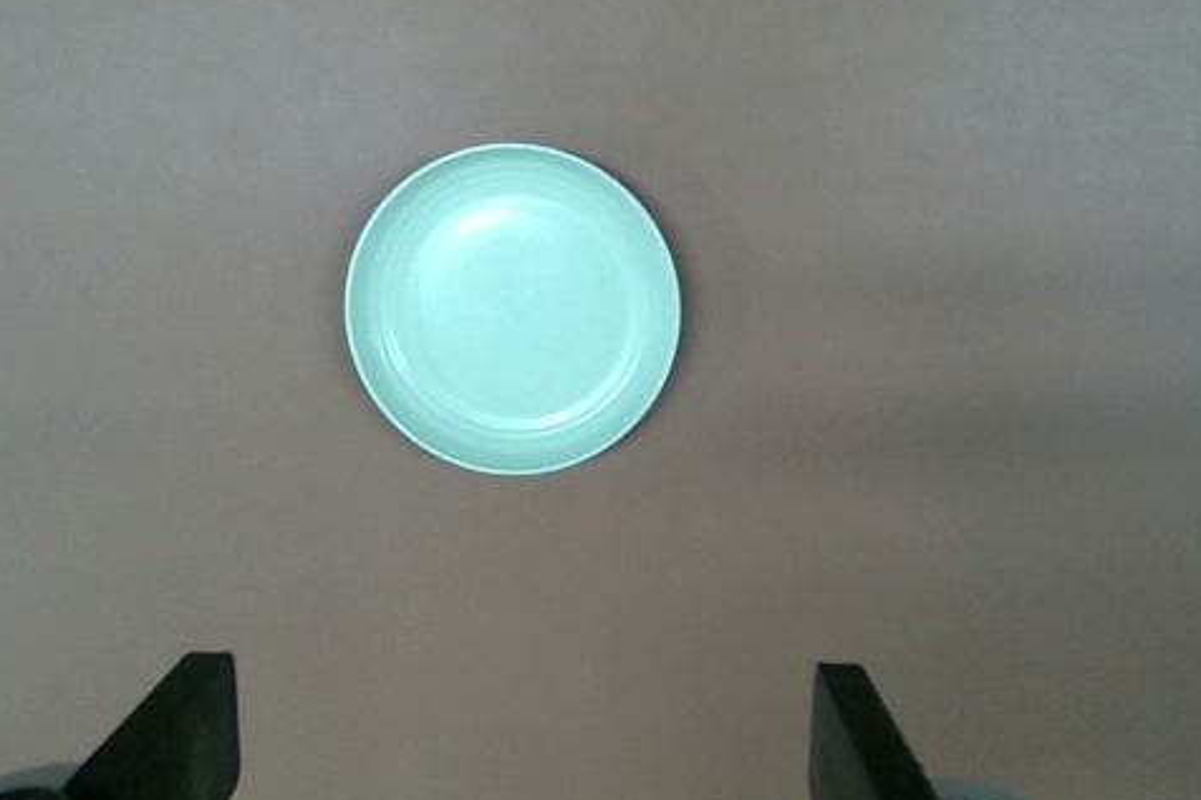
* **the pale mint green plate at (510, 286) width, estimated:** 199 millimetres
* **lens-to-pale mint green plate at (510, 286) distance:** 600 millimetres
